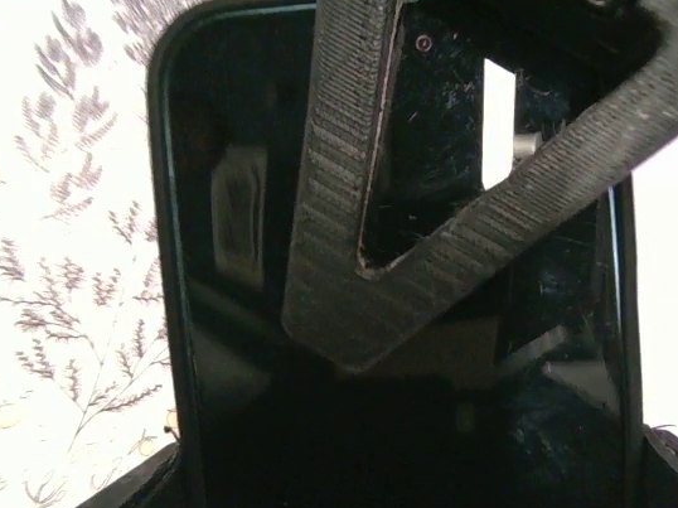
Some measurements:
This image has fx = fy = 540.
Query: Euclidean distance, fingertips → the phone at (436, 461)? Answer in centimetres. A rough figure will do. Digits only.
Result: 1
